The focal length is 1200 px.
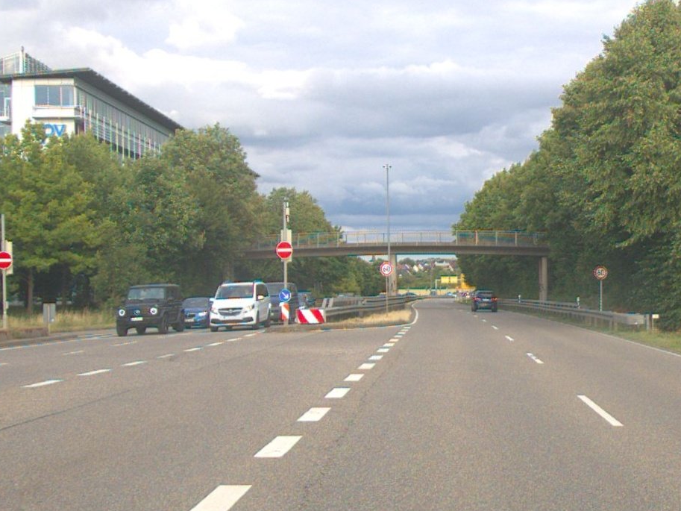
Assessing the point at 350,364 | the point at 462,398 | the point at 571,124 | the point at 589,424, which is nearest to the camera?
the point at 589,424

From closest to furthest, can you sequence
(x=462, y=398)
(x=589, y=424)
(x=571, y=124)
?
(x=589, y=424), (x=462, y=398), (x=571, y=124)

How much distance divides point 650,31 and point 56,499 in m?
44.6

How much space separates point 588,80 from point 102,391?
41.7 meters

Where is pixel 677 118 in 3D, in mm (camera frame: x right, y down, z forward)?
(13818, -5399, 48418)

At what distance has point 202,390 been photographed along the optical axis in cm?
1872

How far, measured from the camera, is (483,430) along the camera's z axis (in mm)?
13075

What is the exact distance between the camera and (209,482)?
9.64 meters

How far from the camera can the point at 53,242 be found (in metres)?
79.1

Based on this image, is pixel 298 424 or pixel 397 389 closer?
pixel 298 424

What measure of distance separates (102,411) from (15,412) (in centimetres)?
110

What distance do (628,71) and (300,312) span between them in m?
16.1

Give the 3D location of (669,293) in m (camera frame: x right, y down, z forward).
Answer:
(13.56, 1.47, 48.67)

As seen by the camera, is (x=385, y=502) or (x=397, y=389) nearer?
(x=385, y=502)

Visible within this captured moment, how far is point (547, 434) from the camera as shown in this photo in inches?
496

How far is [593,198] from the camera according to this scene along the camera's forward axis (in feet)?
162

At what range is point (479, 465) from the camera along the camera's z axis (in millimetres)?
10365

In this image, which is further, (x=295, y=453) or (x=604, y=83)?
(x=604, y=83)

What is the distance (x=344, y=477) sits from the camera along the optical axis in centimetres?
984

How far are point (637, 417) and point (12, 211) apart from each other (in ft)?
229

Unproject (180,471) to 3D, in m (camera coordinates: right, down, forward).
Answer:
(-1.34, 1.74, 10.40)

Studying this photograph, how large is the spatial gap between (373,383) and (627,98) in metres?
31.3

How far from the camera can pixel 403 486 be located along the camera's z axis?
9.37 meters
